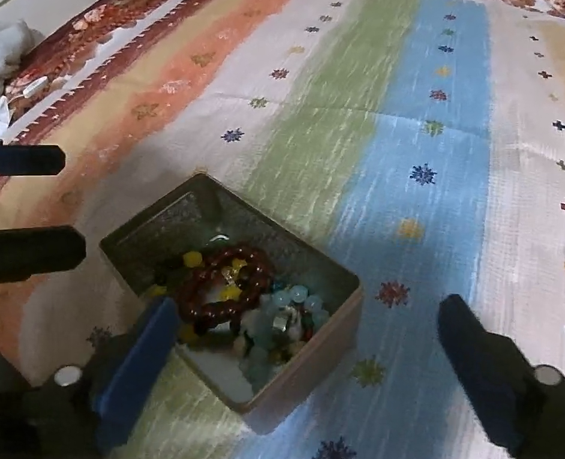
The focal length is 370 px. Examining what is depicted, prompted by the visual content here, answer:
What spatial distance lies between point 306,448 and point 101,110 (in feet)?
1.519

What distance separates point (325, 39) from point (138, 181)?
315 millimetres

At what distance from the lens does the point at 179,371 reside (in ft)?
0.747

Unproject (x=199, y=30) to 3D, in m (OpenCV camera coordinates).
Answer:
(-0.147, -0.333, 0.547)

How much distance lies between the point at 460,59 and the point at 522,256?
0.290 metres

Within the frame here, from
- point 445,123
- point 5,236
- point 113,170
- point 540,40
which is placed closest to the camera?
point 5,236

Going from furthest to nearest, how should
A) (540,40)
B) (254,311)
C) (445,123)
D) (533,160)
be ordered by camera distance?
(540,40)
(445,123)
(533,160)
(254,311)

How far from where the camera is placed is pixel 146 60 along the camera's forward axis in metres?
0.512

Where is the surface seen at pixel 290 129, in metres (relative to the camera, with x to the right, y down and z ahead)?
(0.007, -0.100, 0.358)

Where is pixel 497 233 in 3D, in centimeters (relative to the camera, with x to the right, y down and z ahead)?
(17.0, 0.5, 25.7)

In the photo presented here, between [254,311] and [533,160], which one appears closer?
[254,311]

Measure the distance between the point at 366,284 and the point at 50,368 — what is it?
0.850 ft

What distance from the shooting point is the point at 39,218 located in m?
0.332

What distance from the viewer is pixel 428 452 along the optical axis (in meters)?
0.172

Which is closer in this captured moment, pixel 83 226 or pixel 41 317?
pixel 41 317

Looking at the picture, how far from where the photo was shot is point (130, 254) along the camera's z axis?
24.0cm

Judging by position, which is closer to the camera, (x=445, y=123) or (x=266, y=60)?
(x=445, y=123)

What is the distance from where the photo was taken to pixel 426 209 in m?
0.282

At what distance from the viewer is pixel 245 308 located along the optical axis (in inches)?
9.07

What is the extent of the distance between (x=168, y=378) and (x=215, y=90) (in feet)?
1.093

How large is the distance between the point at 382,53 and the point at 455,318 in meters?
0.420

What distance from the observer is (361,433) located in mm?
189

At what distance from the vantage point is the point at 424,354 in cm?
21.4
